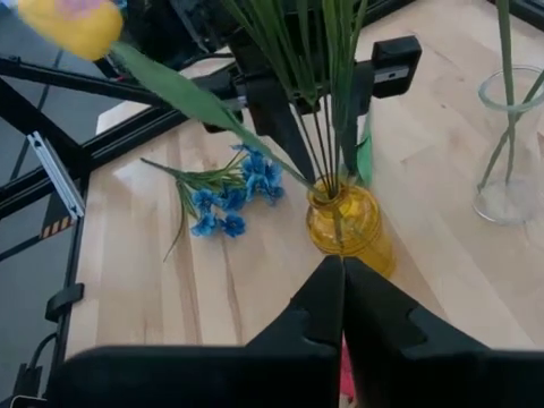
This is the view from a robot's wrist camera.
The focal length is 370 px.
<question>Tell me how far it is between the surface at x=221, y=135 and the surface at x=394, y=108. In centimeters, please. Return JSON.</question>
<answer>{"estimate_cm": 27.6}</answer>
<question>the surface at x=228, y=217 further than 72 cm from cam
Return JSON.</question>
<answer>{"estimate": false}</answer>
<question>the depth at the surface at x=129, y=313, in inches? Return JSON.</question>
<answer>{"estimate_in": 18.3}</answer>
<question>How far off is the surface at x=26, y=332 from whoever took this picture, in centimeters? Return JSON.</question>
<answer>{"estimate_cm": 182.4}</answer>
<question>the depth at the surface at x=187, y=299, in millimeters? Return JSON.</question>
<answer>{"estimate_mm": 440}</answer>
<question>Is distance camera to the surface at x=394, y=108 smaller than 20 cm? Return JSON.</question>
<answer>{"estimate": false}</answer>
